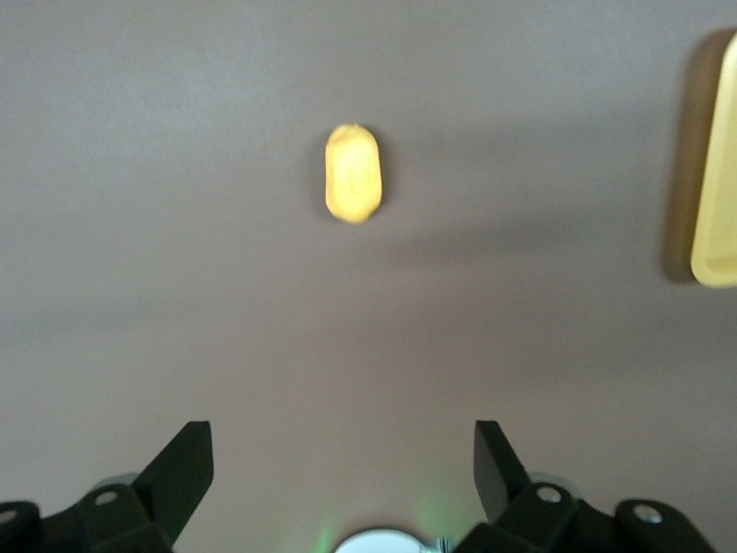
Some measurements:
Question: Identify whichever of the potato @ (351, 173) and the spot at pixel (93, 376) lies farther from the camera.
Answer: The spot at pixel (93, 376)

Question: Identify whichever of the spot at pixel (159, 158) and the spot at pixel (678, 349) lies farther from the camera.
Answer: The spot at pixel (678, 349)

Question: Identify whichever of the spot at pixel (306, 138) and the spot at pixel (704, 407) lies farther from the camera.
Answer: The spot at pixel (704, 407)

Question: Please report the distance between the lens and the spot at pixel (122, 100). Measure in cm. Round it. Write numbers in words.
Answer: Forty-three centimetres

